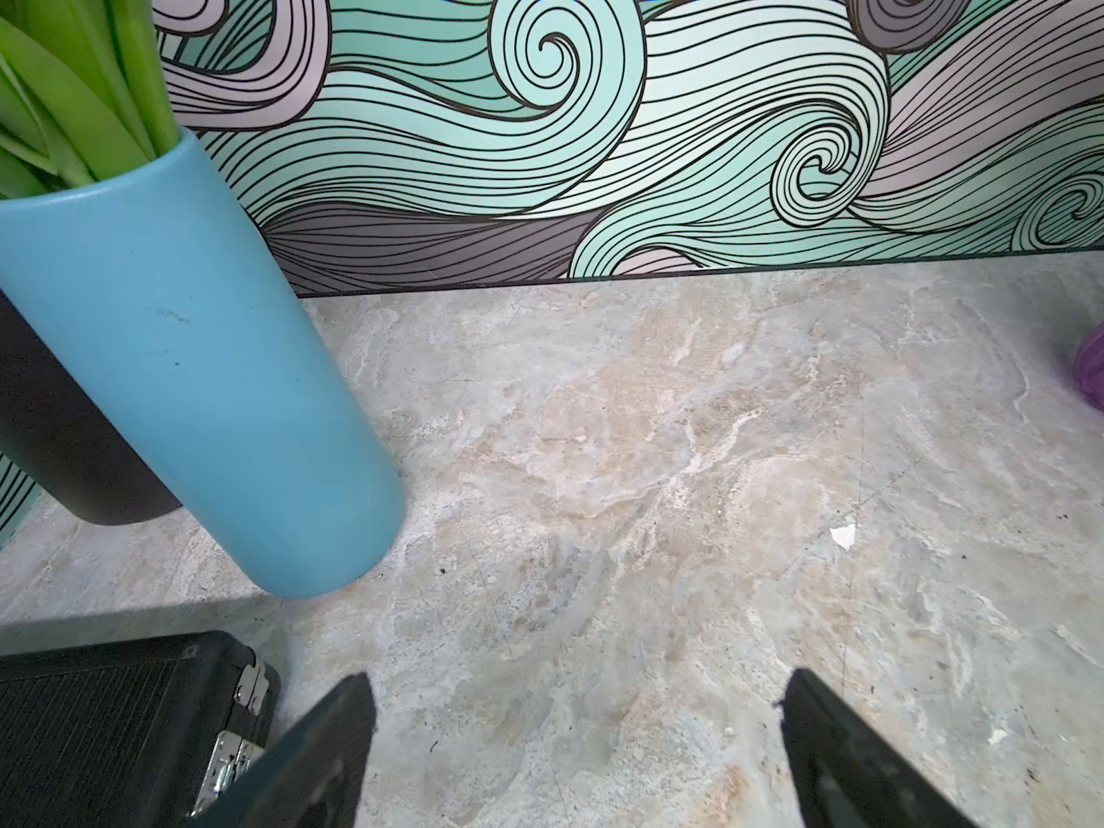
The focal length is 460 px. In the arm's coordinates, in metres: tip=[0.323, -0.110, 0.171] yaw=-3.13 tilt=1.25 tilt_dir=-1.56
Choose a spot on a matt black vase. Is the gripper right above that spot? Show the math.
Matt black vase: pixel (41, 426)
Spot straight below the gripper: (579, 811)
Offset right in the picture ≈ -0.302 m
Offset up in the picture ≈ 0.152 m
Picture right, in the arm's axes = (cos(yaw), sin(yaw)) = (cos(-3.13), sin(-3.13)) = (-1.000, -0.012)
Picture up, in the arm's axes = (-sin(yaw), cos(yaw)) = (0.012, -1.000)
Move = offset right · picture right + offset up · picture up = -0.302 · (-1.000, -0.012) + 0.152 · (0.012, -1.000) = (0.304, -0.148) m
Target = tip + move = (0.323, -0.110) + (0.304, -0.148) = (0.627, -0.258) m
Length of the move = √(0.304² + (-0.148)²) = 0.338 m
Lined up (within 0.02 m)? 0.338 ≥ 0.02, so no
